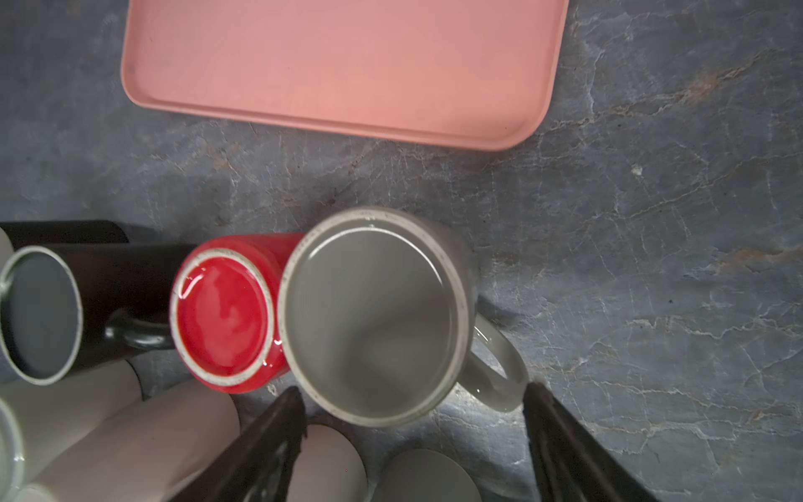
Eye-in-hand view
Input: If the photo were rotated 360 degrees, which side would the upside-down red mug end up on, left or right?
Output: left
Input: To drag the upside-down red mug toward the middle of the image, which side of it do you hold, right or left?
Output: right
